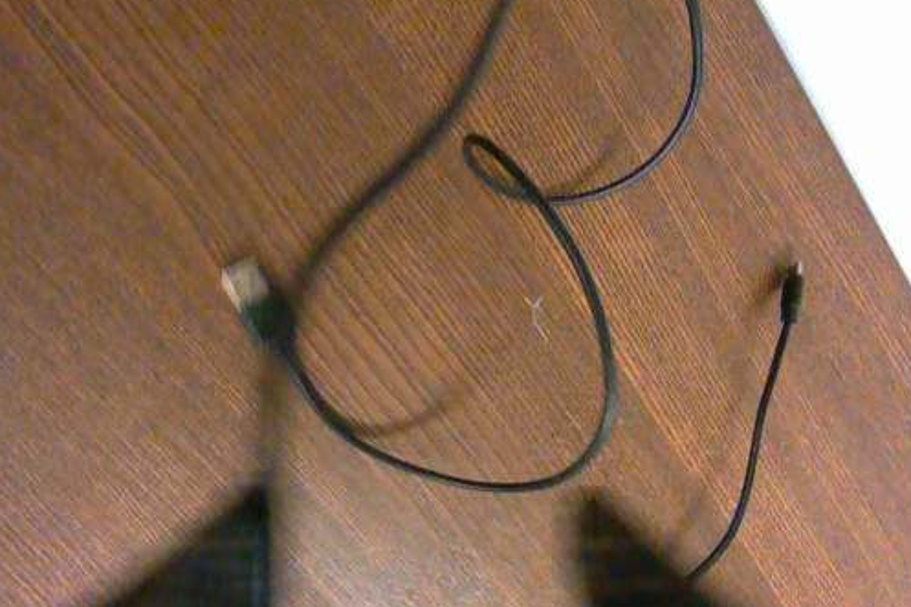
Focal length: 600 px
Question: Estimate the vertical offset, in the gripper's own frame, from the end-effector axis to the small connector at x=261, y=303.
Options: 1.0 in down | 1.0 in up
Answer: 1.0 in down

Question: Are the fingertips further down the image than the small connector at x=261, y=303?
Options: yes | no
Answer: yes

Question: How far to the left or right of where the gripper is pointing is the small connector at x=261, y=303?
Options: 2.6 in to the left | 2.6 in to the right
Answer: 2.6 in to the left

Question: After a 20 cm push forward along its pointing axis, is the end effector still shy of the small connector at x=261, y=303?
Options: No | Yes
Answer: No

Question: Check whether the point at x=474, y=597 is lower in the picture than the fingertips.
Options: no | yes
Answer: yes

